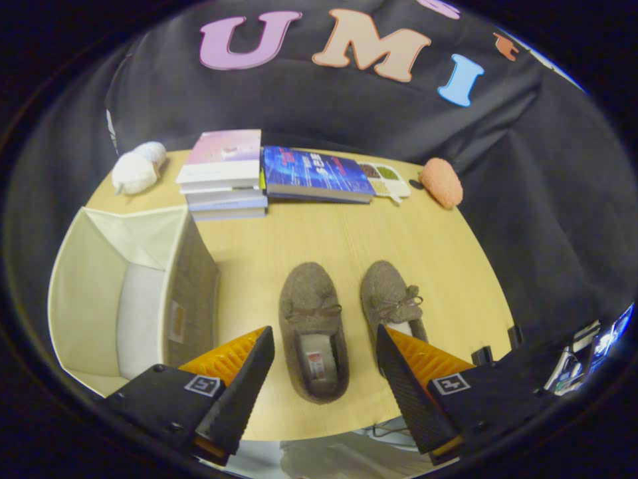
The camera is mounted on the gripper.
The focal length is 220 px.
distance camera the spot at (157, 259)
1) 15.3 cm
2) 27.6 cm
2

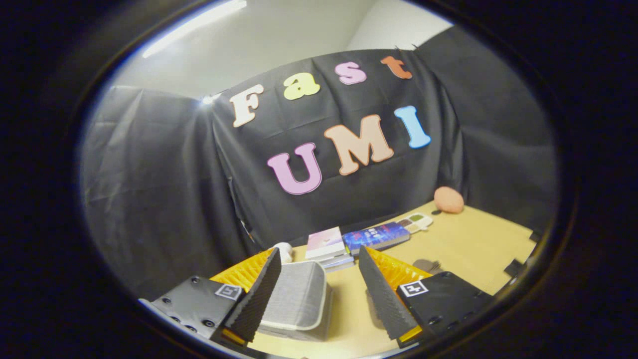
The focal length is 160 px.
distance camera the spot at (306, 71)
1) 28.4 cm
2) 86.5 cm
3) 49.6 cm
2

